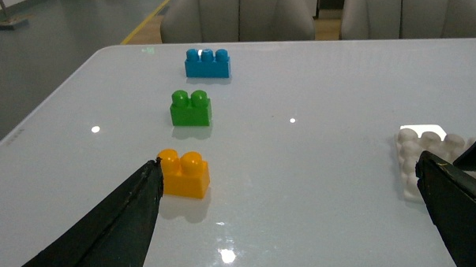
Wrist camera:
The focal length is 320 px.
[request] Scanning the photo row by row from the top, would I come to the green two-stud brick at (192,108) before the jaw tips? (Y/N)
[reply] Y
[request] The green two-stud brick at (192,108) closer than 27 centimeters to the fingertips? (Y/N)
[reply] N
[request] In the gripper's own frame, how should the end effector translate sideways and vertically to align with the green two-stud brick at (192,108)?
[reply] left: 10.8 centimeters, down: 22.1 centimeters
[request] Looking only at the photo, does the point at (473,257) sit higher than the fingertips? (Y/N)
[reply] N
